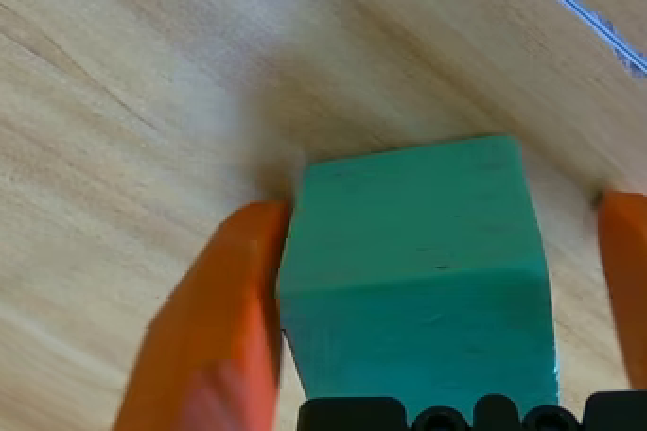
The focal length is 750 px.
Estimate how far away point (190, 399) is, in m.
0.093
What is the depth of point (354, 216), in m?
0.121
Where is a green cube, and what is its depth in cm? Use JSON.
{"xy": [411, 290], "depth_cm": 10.7}
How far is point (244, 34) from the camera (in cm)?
12.9
